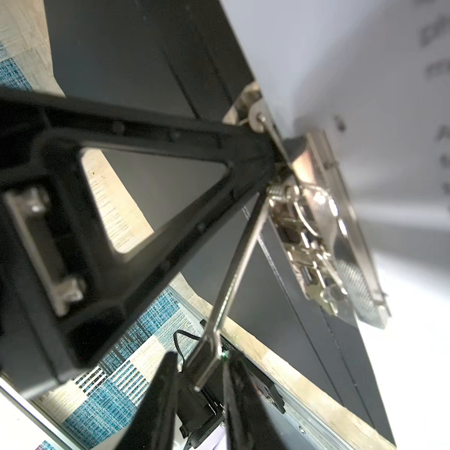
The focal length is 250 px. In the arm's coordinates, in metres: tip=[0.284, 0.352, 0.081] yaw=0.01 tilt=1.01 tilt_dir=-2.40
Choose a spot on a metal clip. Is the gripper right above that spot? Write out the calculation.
Metal clip: at (320, 241)
Going straight down, the gripper lands at: (292, 269)
Error right in the image ≈ 0.000 m
Error up in the image ≈ 0.023 m
Image right, in the arm's axes = (cos(yaw), sin(yaw)) = (cos(0.01), sin(0.01)) = (1.000, 0.010)
Image up, in the arm's axes = (-sin(yaw), cos(yaw)) = (-0.010, 1.000)
Move = error right × image right + error up × image up = 0.000 × (1.000, 0.010) + 0.023 × (-0.010, 1.000) = (0.000, 0.023) m
Target = tip + move = (0.284, 0.352) + (0.000, 0.023) = (0.284, 0.375) m
Length of the move = √(0.000² + 0.023²) = 0.023 m
Lined up (within 0.02 m)? 0.023 ≥ 0.02, so no
